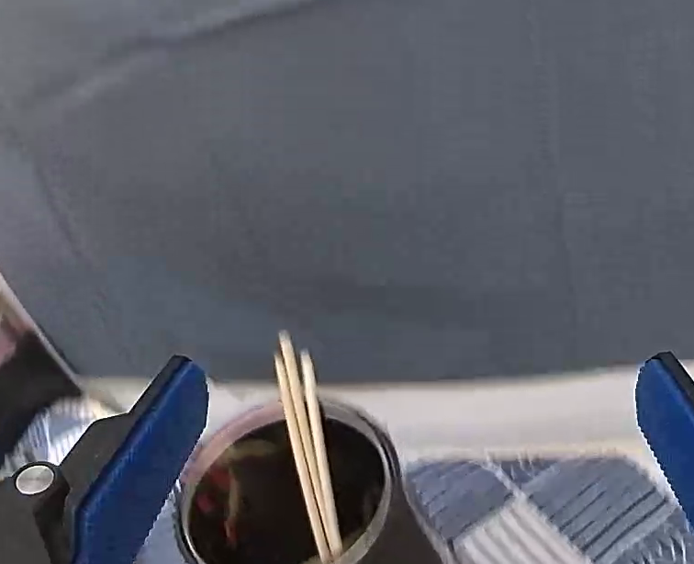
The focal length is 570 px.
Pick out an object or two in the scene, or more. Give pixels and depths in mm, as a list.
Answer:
- cup [388,559]: 211 mm

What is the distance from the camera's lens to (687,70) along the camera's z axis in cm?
23.1

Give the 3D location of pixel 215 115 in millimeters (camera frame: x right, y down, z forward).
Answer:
(-83, -100, 331)

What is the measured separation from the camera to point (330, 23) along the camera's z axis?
10.72 inches

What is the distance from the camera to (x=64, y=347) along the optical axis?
1.992 ft

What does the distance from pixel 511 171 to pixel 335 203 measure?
0.363 ft

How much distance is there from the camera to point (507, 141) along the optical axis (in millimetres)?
289

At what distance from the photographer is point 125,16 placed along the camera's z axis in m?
0.302

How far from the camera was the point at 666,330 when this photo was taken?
0.347 metres

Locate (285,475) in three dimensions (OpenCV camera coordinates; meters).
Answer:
(-0.034, 0.102, 0.285)

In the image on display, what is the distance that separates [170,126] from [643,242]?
307 millimetres

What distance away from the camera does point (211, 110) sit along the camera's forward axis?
329 mm

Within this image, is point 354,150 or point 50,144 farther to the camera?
point 50,144

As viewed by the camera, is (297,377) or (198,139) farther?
(198,139)

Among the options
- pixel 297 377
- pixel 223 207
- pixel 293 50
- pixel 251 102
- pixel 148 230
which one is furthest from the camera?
pixel 148 230

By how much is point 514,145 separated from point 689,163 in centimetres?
10.1

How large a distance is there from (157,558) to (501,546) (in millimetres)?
266

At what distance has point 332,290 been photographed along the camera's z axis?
403 mm
